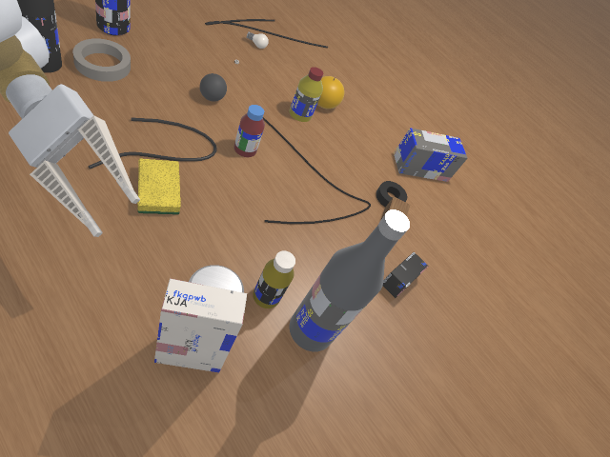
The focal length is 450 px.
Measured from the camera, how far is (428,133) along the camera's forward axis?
3.284 ft

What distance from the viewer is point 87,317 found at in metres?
0.627

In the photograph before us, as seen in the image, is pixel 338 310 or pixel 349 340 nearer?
pixel 338 310

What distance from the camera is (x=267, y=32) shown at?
1184 millimetres

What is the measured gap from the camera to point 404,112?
46.05 inches

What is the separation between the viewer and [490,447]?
699mm

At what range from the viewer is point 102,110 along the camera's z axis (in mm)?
855

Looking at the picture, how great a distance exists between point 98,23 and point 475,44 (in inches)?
47.44

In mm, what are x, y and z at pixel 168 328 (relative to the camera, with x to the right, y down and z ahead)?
(-161, 119, 528)

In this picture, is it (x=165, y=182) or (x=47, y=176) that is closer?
(x=47, y=176)

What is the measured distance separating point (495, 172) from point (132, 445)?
3.273 ft

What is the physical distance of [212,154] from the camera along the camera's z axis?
868 mm

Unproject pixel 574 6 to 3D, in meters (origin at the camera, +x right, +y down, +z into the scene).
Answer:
(1.296, -1.072, 2.153)

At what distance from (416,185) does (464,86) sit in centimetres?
52.9

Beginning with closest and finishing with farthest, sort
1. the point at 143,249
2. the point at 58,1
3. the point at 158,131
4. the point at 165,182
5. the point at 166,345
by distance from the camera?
the point at 166,345, the point at 143,249, the point at 165,182, the point at 158,131, the point at 58,1

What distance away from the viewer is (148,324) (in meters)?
0.647

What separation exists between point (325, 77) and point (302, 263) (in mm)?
479
